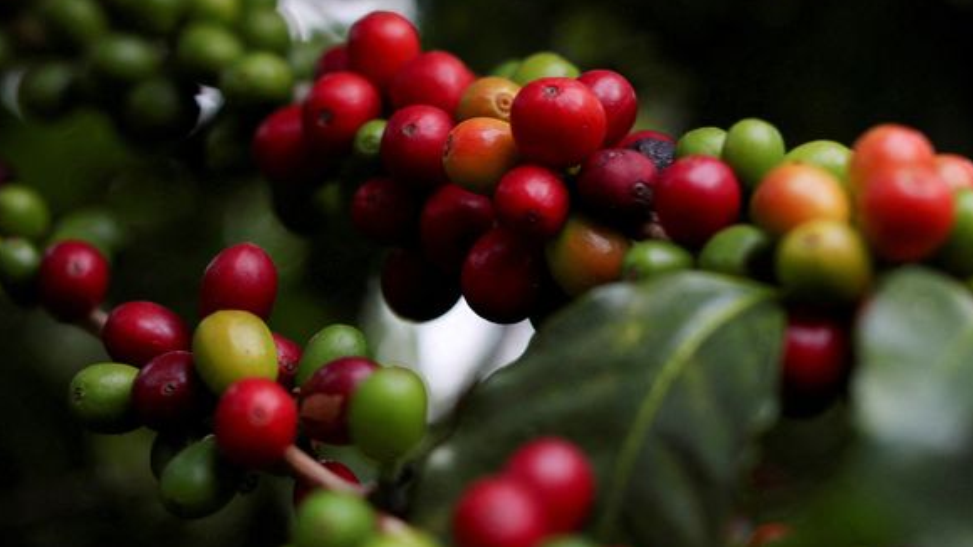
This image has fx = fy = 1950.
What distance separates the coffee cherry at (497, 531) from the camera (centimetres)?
24.7 cm
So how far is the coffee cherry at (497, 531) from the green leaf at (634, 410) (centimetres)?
3.3 cm
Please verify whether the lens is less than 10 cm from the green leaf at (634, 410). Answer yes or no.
no
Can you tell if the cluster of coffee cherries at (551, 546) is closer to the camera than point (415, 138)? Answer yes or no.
yes
